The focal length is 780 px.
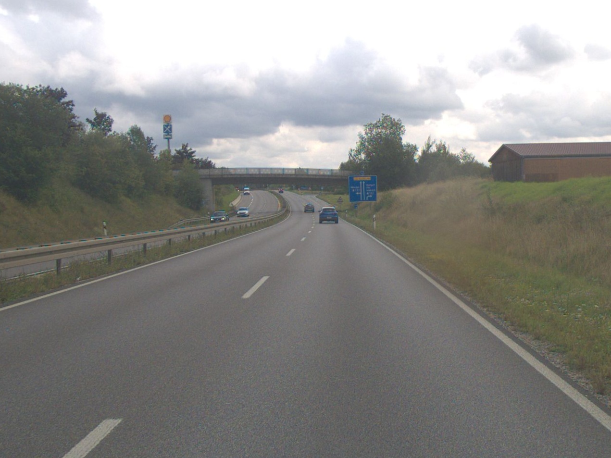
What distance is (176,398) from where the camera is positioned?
21.1ft

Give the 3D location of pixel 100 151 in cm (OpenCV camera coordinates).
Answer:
(-1994, -721, 7741)

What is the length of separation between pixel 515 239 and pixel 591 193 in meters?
3.09

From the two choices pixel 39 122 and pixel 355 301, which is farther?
pixel 39 122

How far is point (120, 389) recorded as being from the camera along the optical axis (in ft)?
22.2

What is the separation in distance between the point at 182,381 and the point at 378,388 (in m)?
1.74

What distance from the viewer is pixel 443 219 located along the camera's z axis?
49.4m

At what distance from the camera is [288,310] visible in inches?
467

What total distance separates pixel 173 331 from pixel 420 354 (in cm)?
323

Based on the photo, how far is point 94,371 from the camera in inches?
297

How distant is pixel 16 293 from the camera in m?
15.5

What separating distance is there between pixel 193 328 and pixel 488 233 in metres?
21.6

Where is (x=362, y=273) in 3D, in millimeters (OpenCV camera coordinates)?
(1363, 1011, 18440)

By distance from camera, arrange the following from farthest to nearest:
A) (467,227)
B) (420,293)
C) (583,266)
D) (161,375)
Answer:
(467,227) → (583,266) → (420,293) → (161,375)

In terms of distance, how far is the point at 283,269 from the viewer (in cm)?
1942

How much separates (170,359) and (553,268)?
14.0 metres

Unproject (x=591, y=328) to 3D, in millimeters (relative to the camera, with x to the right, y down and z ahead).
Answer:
(3773, 1252, 10054)

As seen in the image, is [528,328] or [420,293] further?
[420,293]

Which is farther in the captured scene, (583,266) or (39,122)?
(39,122)

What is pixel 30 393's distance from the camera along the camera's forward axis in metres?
6.74

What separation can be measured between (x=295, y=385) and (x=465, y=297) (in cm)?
764

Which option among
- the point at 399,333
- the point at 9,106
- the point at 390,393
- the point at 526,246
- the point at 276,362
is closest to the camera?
the point at 390,393

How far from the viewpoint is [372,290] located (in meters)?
14.7
